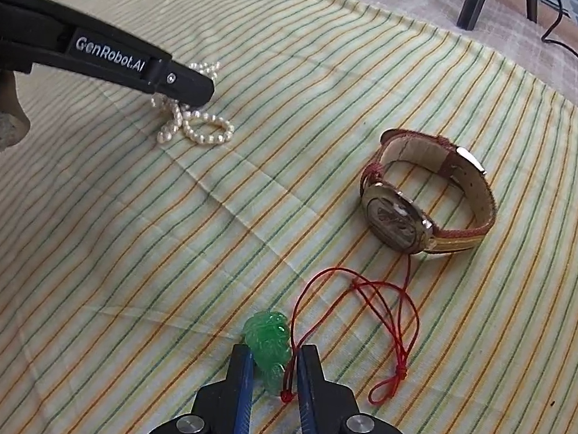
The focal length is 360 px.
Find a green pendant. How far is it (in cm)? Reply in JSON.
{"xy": [266, 345], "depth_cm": 11.9}
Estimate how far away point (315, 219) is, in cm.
14.9
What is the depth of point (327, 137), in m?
0.168
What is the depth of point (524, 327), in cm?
12.4
